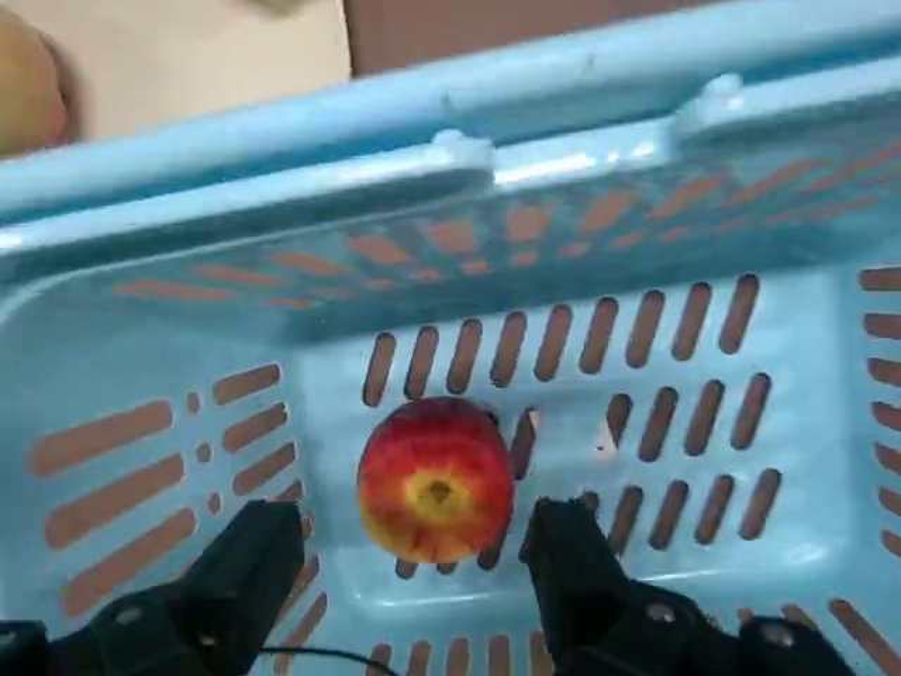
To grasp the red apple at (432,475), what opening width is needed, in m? Around 0.062m.
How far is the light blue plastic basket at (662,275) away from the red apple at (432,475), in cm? Around 14.1cm.
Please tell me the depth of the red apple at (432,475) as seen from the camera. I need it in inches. Around 8.5in.
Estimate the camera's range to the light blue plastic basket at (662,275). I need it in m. Around 0.254m.
